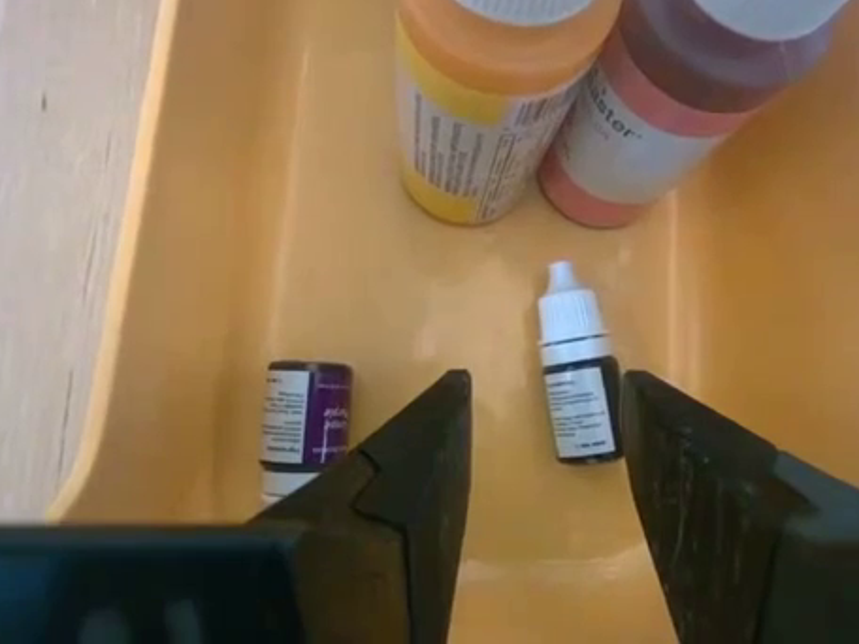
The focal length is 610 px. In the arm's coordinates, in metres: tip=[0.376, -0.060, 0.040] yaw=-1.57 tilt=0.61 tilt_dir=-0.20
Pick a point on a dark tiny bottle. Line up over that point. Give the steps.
Dark tiny bottle: at (579, 360)
Spot straight below the gripper: (516, 421)
Gap right in the picture ≈ 0.014 m
Gap up in the picture ≈ 0.014 m
Picture right, in the arm's axes = (cos(yaw), sin(yaw)) = (cos(-1.57), sin(-1.57)) = (0.001, -1.000)
Picture up, in the arm's axes = (-sin(yaw), cos(yaw)) = (1.000, 0.001)
Move = gap right · picture right + gap up · picture up = 0.014 · (0.001, -1.000) + 0.014 · (1.000, 0.001) = (0.014, -0.014) m
New position = tip + move = (0.376, -0.060) + (0.014, -0.014) = (0.390, -0.074) m
Distance to move = √(0.014² + (-0.014)²) = 0.01980 m
Lined up before moving (within 0.02 m)? 0.01980 < 0.02, so yes
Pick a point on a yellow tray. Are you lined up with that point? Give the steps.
Yellow tray: at (805, 287)
Spot straight below the gripper: (516, 421)
Gap right in the picture ≈ 0.063 m
Gap up in the picture ≈ 0.029 m
Picture right, in the arm's axes = (cos(yaw), sin(yaw)) = (cos(-1.57), sin(-1.57)) = (0.001, -1.000)
Picture up, in the arm's axes = (-sin(yaw), cos(yaw)) = (1.000, 0.001)
Move = gap right · picture right + gap up · picture up = 0.063 · (0.001, -1.000) + 0.029 · (1.000, 0.001) = (0.029, -0.063) m
New position = tip + move = (0.376, -0.060) + (0.029, -0.063) = (0.405, -0.123) m
Distance to move = √(0.029² + (-0.063)²) = 0.069 m
Lined up (within 0.02 m)? 0.069 ≥ 0.02, so no
